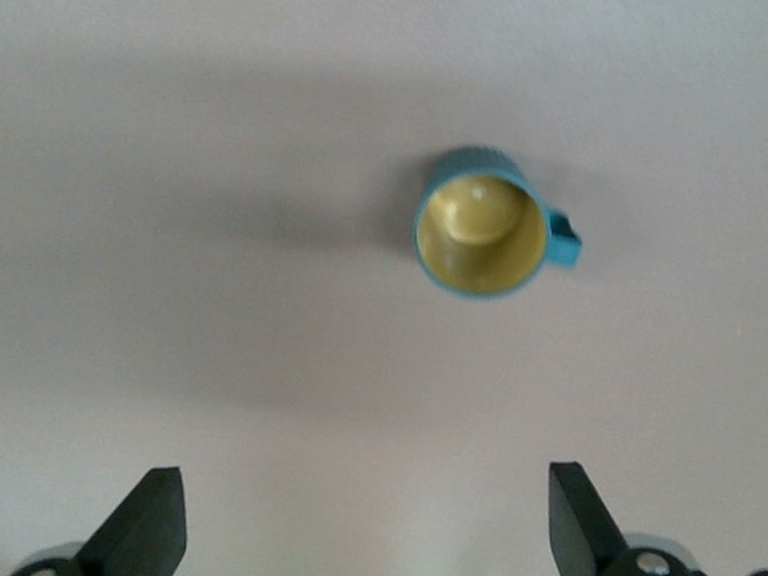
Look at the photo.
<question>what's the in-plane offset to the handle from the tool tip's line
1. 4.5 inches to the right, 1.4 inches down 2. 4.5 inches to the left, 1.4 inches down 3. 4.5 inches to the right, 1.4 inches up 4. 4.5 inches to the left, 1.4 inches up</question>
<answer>3. 4.5 inches to the right, 1.4 inches up</answer>
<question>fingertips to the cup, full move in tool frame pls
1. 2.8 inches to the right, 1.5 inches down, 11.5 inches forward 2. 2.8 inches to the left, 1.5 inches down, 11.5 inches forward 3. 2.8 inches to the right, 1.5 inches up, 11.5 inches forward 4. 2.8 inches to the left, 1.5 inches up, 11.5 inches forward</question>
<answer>3. 2.8 inches to the right, 1.5 inches up, 11.5 inches forward</answer>
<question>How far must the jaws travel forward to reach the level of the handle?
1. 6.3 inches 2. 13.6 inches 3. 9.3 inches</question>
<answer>3. 9.3 inches</answer>
